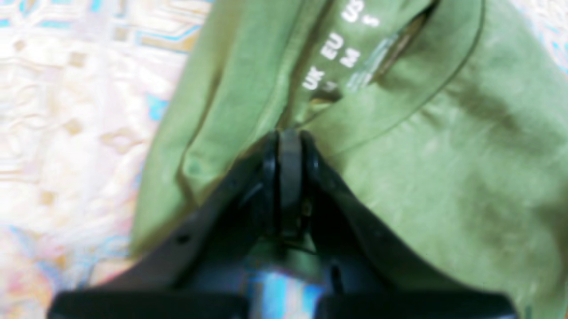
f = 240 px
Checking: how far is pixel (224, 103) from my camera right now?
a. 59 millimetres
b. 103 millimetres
b. 103 millimetres
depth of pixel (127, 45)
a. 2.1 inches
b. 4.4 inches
b. 4.4 inches
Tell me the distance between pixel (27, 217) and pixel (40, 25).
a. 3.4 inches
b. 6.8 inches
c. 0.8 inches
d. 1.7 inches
a. 3.4 inches
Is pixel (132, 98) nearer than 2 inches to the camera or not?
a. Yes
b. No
b. No
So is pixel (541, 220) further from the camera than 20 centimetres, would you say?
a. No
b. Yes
a. No
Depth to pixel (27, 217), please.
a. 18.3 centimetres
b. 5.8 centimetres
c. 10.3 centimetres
c. 10.3 centimetres
